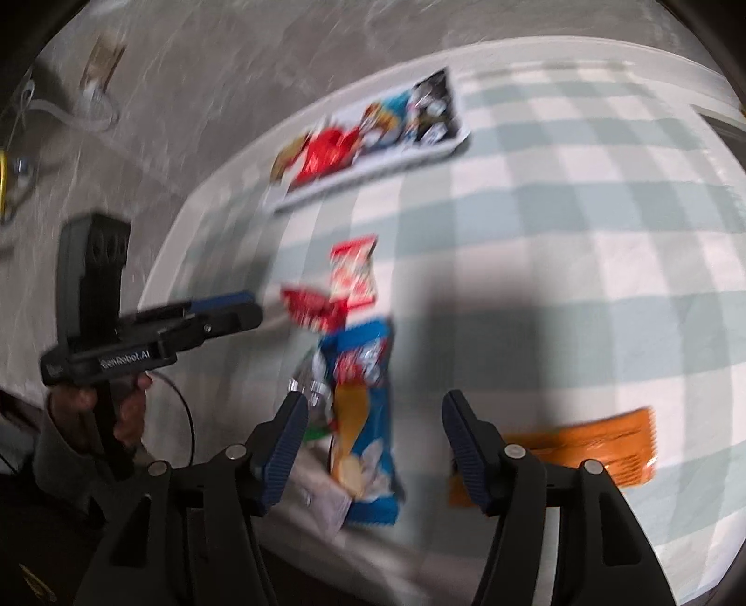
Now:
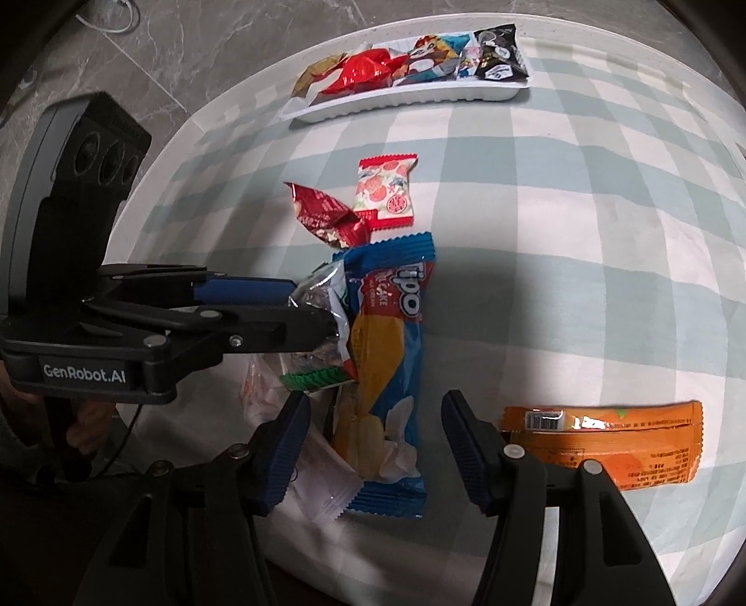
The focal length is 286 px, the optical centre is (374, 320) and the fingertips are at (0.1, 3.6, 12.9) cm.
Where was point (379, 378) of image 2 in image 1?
[354, 428]
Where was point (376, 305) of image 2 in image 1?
[347, 377]
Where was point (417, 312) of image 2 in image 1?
[377, 378]
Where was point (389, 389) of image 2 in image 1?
[362, 435]
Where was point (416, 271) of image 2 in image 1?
[375, 346]
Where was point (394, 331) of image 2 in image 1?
[361, 395]
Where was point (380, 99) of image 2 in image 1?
[341, 181]
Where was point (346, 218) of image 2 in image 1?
[324, 310]
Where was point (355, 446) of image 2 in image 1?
[343, 477]
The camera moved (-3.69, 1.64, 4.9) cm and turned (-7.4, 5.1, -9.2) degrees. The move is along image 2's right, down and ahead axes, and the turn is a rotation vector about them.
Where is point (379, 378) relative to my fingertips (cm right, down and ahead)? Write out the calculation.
In image 1: (354, 428)
Lens distortion: small
Corrected for the turn = (354, 428) rotated by (7.4, -5.1, 9.2) degrees = (316, 382)
Parallax in x = 316 - 379 = -63 px
Pixels from centre = 316 - 374 = -58 px
Depth = (focal length * move right - pixels from centre * move ahead) / parallax = (286 * (-3.69) - (-58) * 4.9) / (-63) = (-1055.34 - (-284.2)) / (-63) = -771.14 / (-63) = 12.2 cm
Right of the camera = (x - centre x) * depth / focal length = (379 - 374) * 12.2 / 286 = 0.2 cm
Down from the camera = (y - centre y) * depth / focal length = (378 - 320) * 12.2 / 286 = 2.5 cm
Offset = (right, down, depth) - fingertips = (0.2, 2.5, 12.2) - (0.1, 3.6, 12.9) = (0.1, -1.1, -0.7) cm
Is that point where the fingertips would close? maybe
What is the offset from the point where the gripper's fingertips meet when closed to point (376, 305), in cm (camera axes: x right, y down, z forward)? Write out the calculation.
In image 1: (347, 377)
Lens distortion: small
Corrected for the turn = (347, 377) rotated by (7.4, -5.1, 9.2) degrees = (316, 333)
Parallax in x = 316 - 376 = -60 px
Pixels from centre = 316 - 374 = -58 px
Depth = (focal length * move right - pixels from centre * move ahead) / parallax = (286 * (-3.69) - (-58) * 4.9) / (-60) = (-1055.34 - (-284.2)) / (-60) = -771.14 / (-60) = 12.9 cm
Right of the camera = (x - centre x) * depth / focal length = (376 - 374) * 12.9 / 286 = 0.1 cm
Down from the camera = (y - centre y) * depth / focal length = (305 - 320) * 12.9 / 286 = -0.7 cm
Offset = (right, down, depth) - fingertips = (0.1, -0.7, 12.9) - (0.1, 3.6, 12.9) = (0.0, -4.3, 0.0) cm
Is that point where the fingertips would close? no
